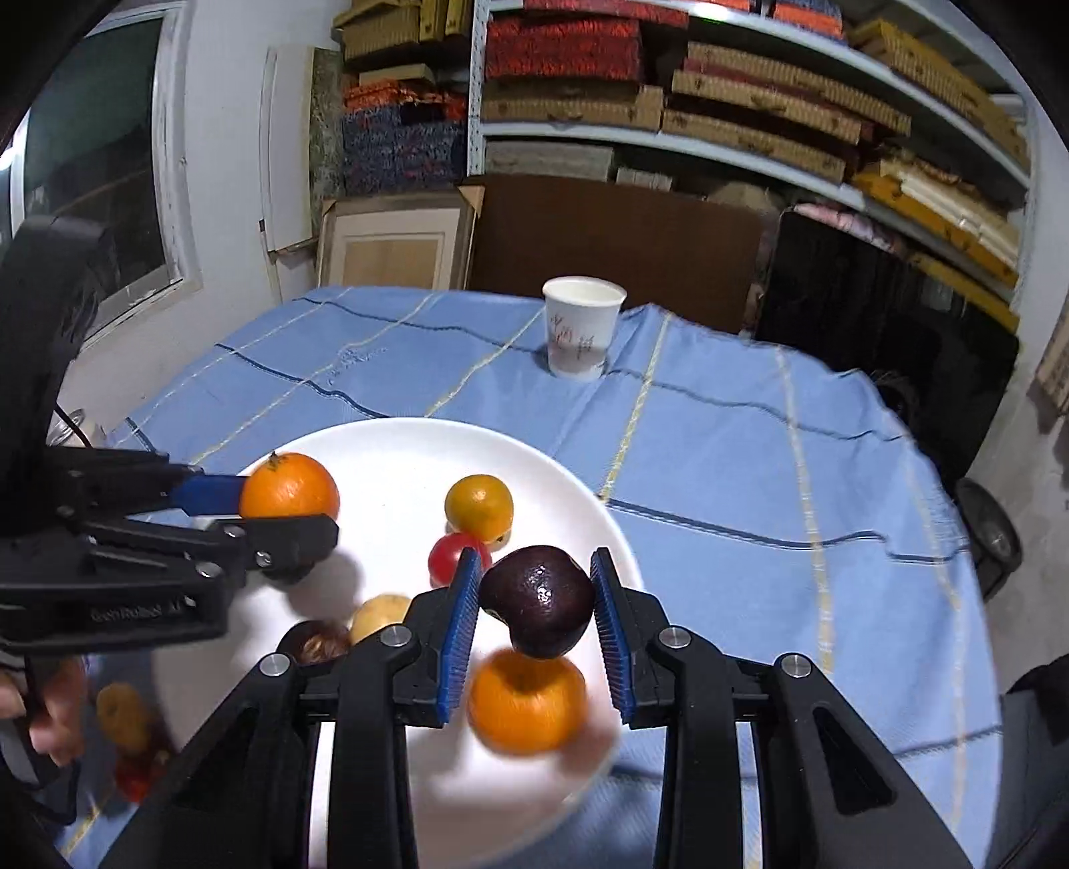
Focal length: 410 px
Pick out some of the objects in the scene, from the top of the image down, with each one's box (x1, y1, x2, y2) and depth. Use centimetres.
1. wooden picture frame: [317, 190, 478, 290]; 113.6 cm
2. white paper cup: [543, 276, 626, 380]; 33.2 cm
3. white plate: [153, 418, 642, 869]; 11.8 cm
4. red cherry tomato: [428, 532, 492, 588]; 19.1 cm
5. brown chestnut: [479, 545, 595, 659]; 10.4 cm
6. yellow potato: [349, 594, 410, 645]; 15.1 cm
7. brown chestnut: [278, 620, 351, 666]; 15.0 cm

